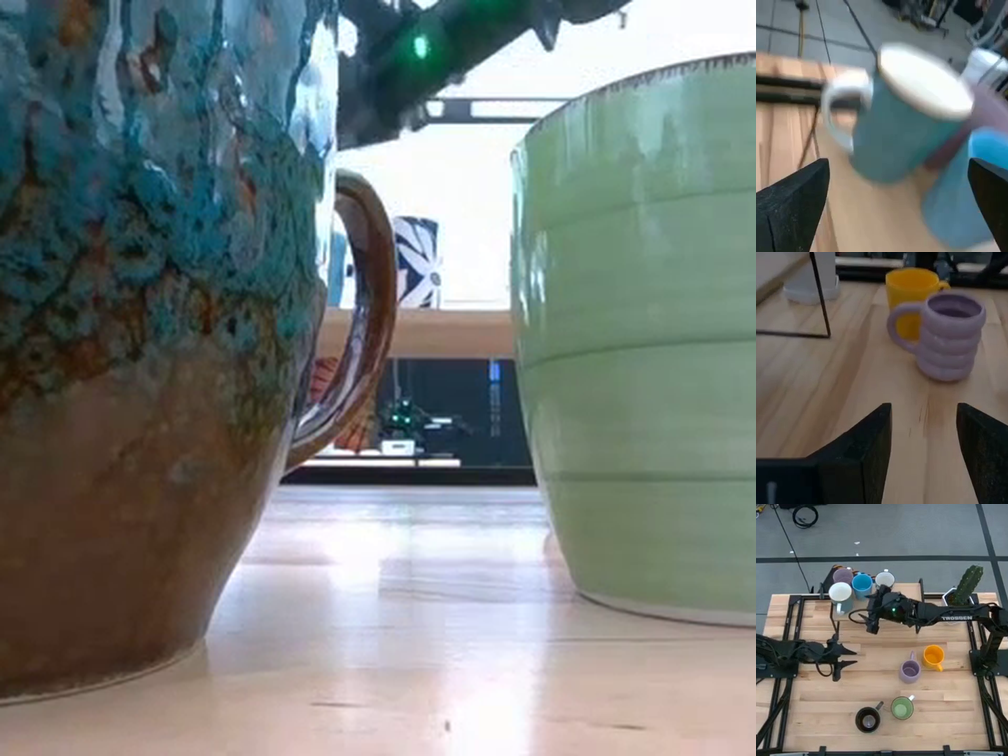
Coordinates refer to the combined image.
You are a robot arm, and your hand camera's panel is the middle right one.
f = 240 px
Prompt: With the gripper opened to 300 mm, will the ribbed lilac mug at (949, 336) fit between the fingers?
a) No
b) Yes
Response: b

